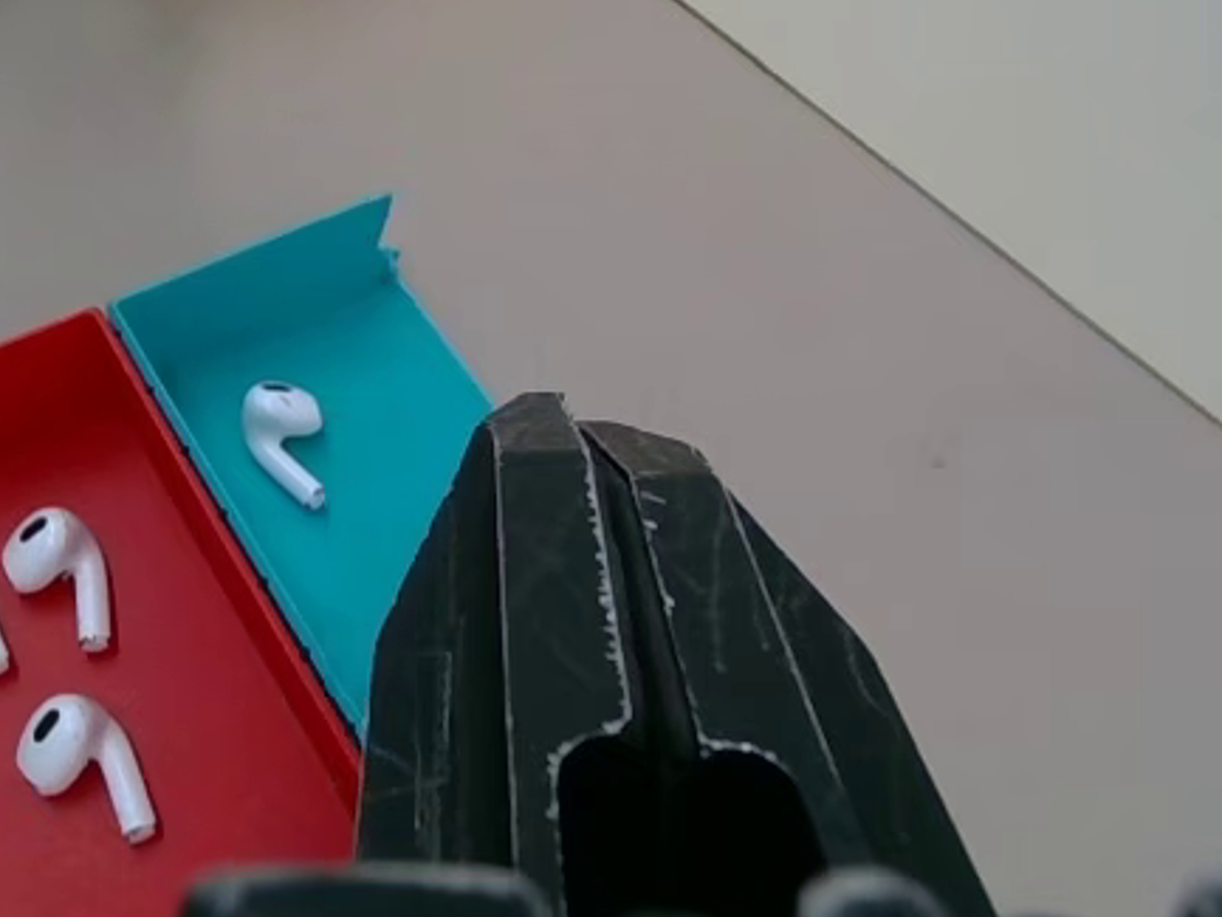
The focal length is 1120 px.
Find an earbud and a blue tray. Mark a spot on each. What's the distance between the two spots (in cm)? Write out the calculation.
Earbud: at (69, 735), depth: about 20.5 cm
Blue tray: at (309, 308), depth: about 27.8 cm
Offset across the image: about 9.0 cm
Depth offset = 27.8 - 20.5 = 7.3 cm
Straight-line distance = sqrt(offset across the image^2 + depth offset^2) = sqrt(9.0^2 + 7.3^2) = 11.6 cm
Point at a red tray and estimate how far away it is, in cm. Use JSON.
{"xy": [57, 909], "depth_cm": 20.0}
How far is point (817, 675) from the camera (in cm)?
6.4
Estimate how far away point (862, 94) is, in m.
0.36
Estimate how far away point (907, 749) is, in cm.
6.2
